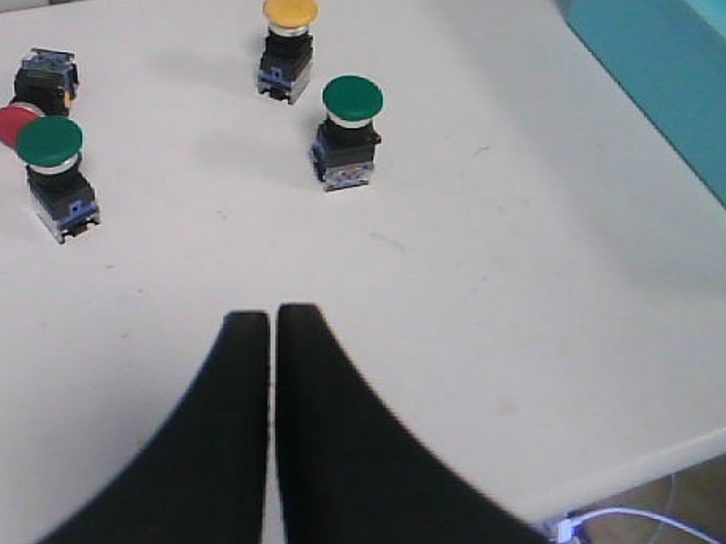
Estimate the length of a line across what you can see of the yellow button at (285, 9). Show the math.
Real size ≈ 3.7 cm
Edge pixels: (263, 9), (317, 9)
Size in the image = 317 - 263 = 54 px
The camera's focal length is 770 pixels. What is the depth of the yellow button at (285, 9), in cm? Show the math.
Distance from the camera = focal length · real size / size in the image = 770 · 3.7 / 54 = 52.8 cm
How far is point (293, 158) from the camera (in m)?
0.542
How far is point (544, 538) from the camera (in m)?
0.063
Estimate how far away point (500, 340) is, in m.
0.454
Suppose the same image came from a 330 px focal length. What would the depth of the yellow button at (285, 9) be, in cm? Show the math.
Distance from the camera = focal length · real size / size in the image = 330 · 3.7 / 54 = 22.6 cm
